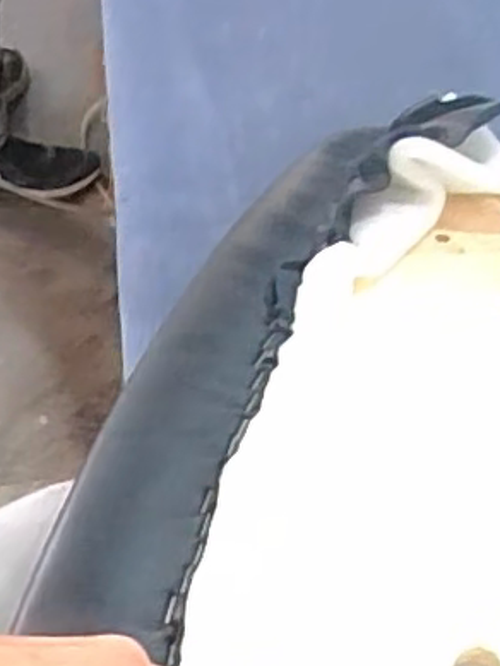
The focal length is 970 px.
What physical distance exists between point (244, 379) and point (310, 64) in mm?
305

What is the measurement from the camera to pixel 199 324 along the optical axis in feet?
1.40

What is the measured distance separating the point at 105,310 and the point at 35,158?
43.0 cm

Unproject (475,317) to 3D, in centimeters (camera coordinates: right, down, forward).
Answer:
(10.3, -0.7, 44.2)

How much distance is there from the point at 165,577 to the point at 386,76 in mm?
402

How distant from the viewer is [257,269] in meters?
0.46

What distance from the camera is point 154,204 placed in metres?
0.57

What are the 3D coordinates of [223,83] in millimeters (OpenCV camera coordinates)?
(-17, -165, 639)

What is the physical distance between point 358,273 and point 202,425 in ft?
0.37

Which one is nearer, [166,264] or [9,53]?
[166,264]

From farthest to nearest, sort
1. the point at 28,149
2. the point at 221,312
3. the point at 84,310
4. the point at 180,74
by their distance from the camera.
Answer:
the point at 28,149 → the point at 84,310 → the point at 180,74 → the point at 221,312

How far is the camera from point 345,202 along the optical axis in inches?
18.40

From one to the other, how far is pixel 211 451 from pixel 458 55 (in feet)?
1.32

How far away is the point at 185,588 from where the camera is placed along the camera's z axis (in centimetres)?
34.0

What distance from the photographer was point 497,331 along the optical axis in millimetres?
437

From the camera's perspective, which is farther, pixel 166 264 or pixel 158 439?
pixel 166 264

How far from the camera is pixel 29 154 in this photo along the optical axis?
1.80 metres

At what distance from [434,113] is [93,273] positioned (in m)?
1.13

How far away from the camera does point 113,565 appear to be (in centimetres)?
35.2

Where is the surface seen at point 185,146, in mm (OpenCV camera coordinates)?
(-39, -115, 601)

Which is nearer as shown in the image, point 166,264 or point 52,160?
point 166,264

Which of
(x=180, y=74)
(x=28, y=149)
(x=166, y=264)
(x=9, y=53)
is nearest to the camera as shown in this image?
(x=166, y=264)

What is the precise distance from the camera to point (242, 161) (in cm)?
58.6
